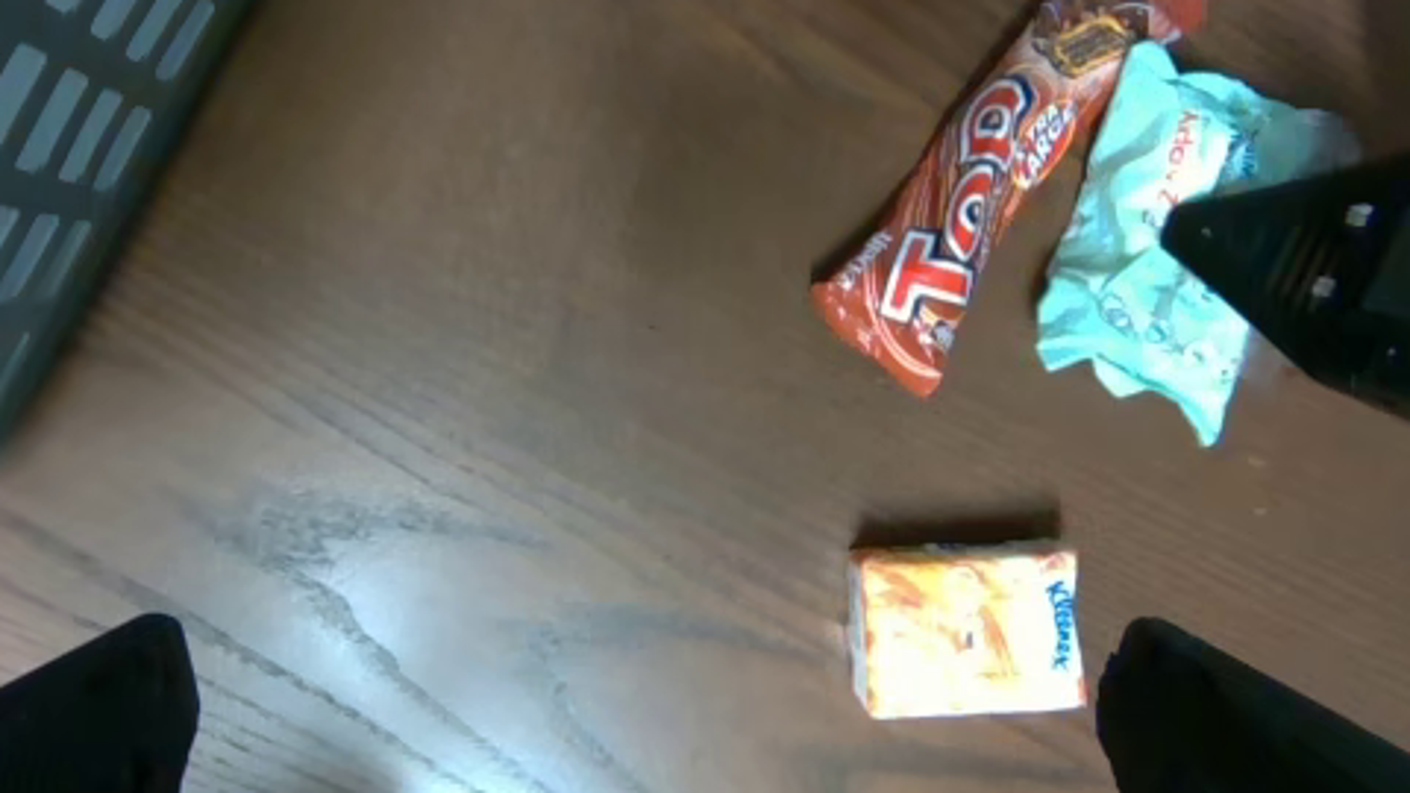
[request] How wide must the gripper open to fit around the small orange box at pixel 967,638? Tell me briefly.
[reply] roughly 7 cm
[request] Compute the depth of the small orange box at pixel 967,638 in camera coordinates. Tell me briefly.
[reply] Close to 31 cm.
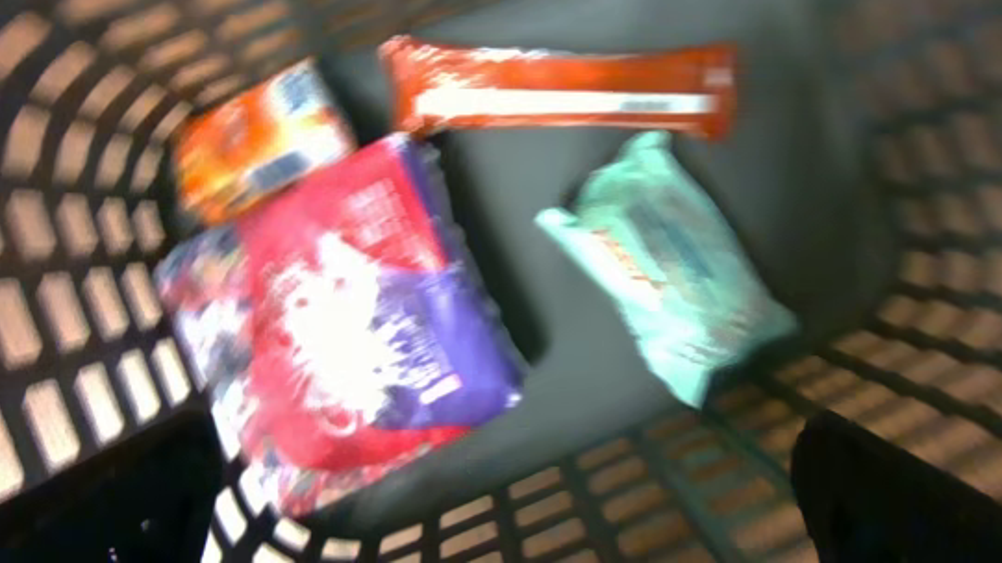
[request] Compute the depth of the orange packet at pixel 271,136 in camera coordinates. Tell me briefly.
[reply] Close to 27 cm.
